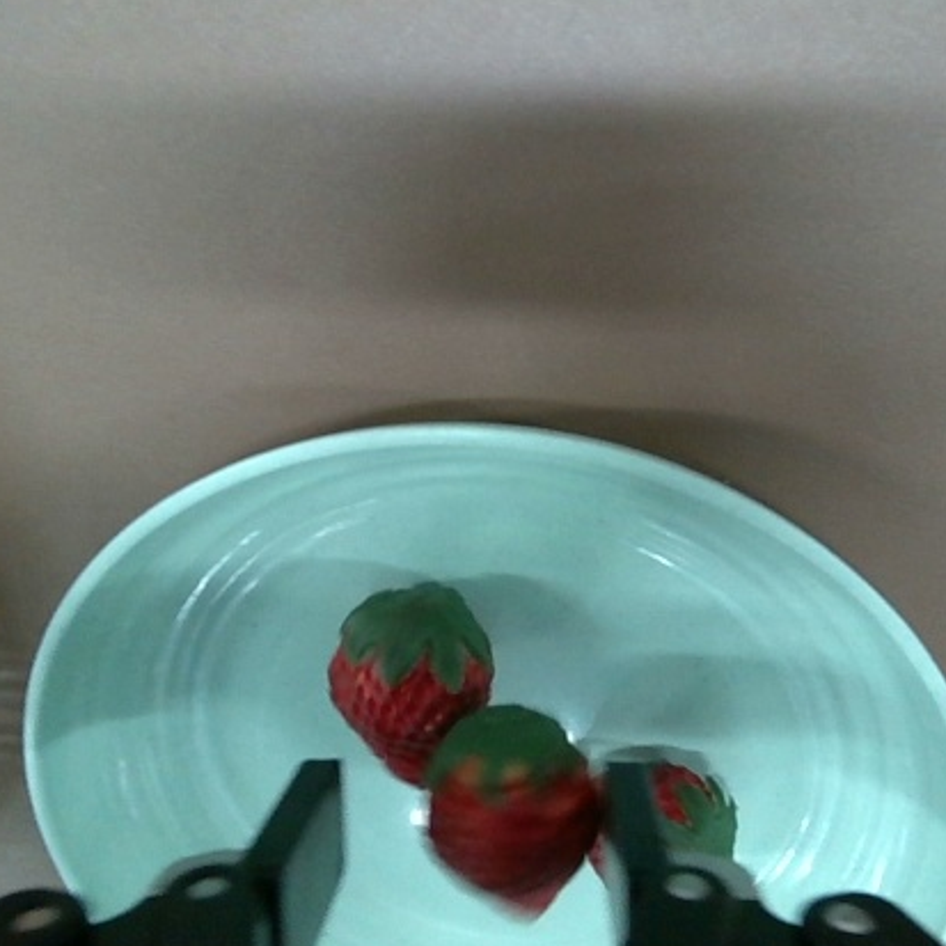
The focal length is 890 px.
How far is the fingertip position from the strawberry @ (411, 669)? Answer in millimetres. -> 31 millimetres
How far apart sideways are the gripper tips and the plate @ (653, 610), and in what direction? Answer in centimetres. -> Right by 3.6 centimetres
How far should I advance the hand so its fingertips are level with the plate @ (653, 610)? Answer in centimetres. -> 1.8 centimetres
